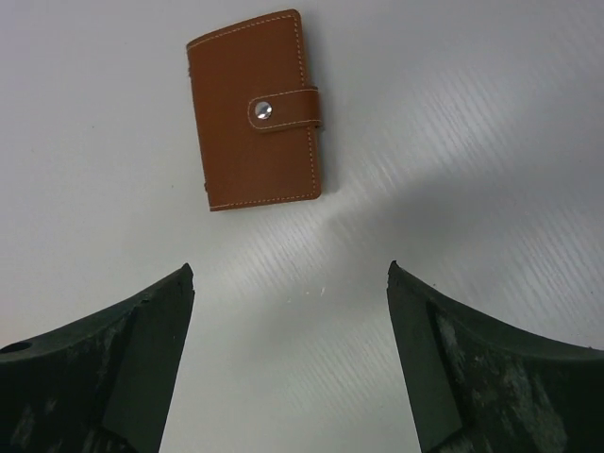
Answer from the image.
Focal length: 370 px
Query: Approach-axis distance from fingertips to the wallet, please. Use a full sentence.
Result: The remaining forward travel before the fingers are even with the wallet is 10.4 cm.
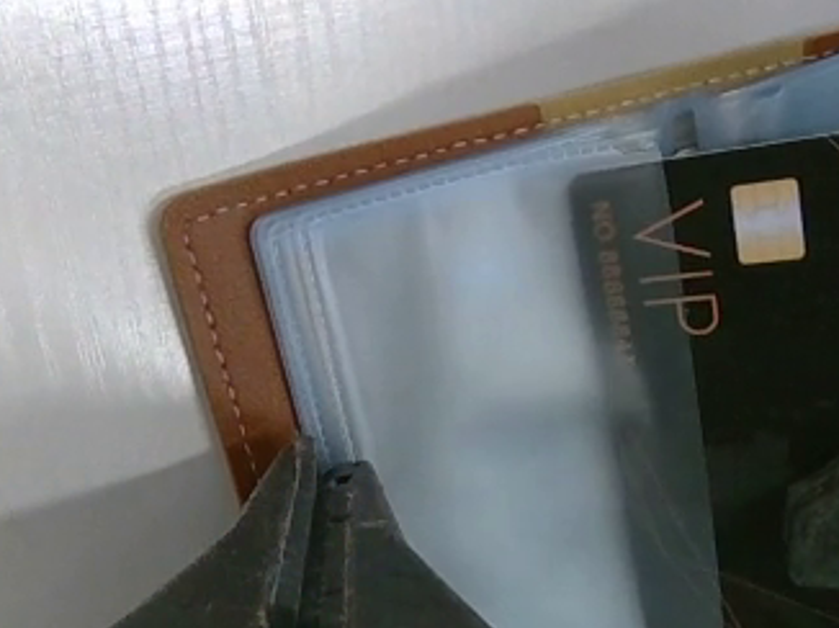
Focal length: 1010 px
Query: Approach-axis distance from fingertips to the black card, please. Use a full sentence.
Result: The remaining forward travel before the fingers are even with the black card is 1.6 cm.
